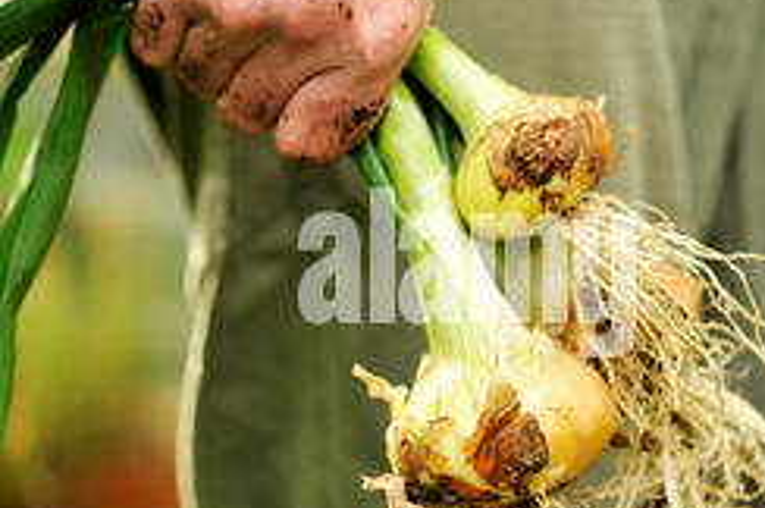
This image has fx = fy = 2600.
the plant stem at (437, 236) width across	0.7 inches.
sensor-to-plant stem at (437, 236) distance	30.0 inches.
